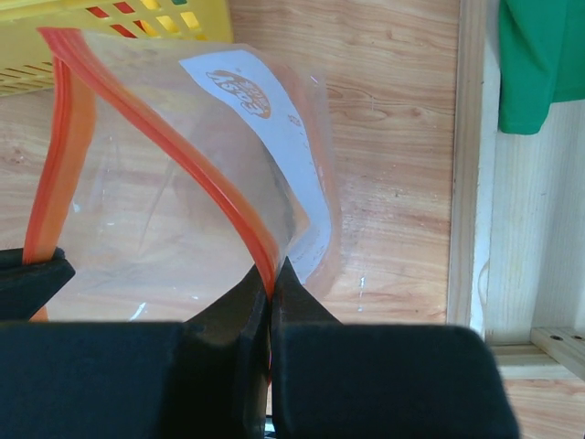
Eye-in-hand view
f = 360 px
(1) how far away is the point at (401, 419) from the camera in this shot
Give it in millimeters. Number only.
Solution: 28
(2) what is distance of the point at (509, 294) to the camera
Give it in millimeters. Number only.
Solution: 398
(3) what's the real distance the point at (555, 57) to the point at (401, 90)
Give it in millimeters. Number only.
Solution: 131
